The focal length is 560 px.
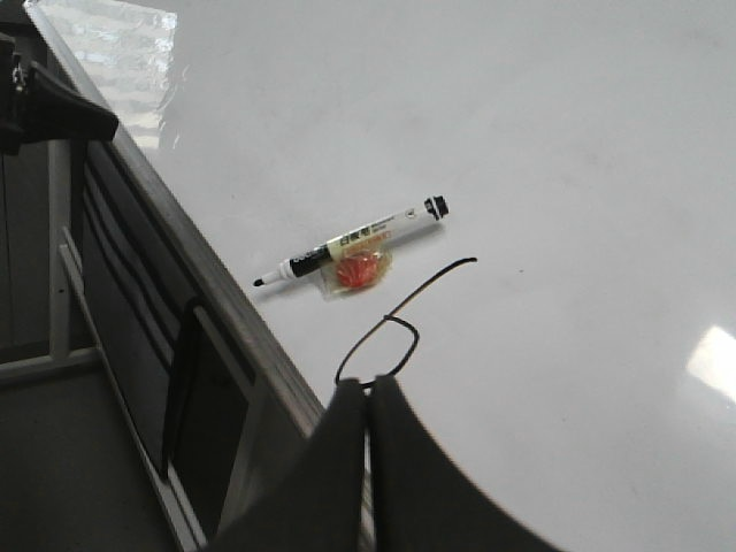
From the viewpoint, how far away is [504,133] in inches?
15.75

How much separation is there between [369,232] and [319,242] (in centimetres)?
5.1

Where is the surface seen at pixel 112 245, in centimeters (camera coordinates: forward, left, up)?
(67.4, 31.0, 2.2)

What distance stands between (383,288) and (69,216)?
887 millimetres

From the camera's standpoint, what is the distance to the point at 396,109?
1.477 ft

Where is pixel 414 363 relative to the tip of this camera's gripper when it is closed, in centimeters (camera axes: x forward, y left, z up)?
(21.5, -2.4, -2.7)

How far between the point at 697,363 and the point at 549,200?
0.128 m

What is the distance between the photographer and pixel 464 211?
37.7cm

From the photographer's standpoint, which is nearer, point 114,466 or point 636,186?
point 636,186

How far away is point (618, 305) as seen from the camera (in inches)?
12.14

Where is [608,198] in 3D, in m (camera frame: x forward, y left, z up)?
(0.345, -0.144, 0.040)

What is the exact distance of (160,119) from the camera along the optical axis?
0.552 m

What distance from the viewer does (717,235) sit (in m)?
0.311

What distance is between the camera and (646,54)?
394mm

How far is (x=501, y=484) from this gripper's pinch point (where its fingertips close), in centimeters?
19.3

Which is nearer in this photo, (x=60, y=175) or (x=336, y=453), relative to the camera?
(x=336, y=453)

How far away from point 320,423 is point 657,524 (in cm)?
22.8

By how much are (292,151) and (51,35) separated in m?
0.448

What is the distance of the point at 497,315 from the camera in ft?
1.080

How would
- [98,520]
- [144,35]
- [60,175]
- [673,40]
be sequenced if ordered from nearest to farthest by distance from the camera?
[673,40], [144,35], [60,175], [98,520]

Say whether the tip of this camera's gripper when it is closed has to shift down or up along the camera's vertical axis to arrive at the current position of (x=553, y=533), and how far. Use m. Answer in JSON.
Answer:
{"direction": "down", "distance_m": 0.093}

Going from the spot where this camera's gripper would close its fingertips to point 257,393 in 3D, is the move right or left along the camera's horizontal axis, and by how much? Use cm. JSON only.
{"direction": "left", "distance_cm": 7.9}

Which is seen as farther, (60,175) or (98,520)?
(98,520)

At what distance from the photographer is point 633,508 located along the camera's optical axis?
0.258 meters

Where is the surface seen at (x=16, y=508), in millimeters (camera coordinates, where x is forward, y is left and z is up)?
(1093, 688, -473)

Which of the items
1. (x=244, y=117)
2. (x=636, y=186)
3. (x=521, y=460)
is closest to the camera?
(x=521, y=460)

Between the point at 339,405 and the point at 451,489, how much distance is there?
0.029 m
